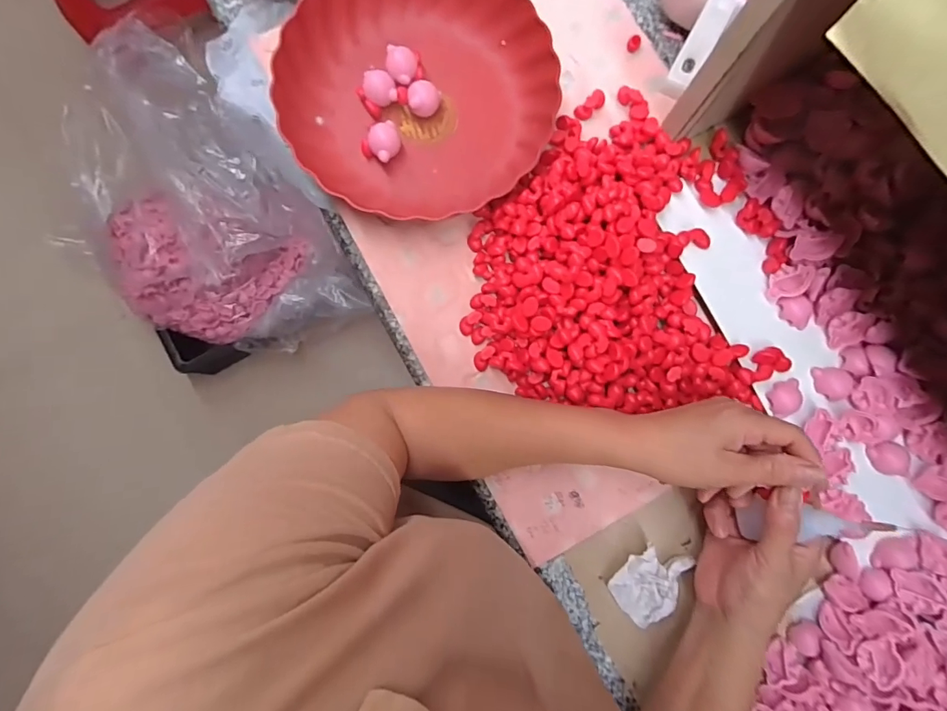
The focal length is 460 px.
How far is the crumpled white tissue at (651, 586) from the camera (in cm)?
39.4
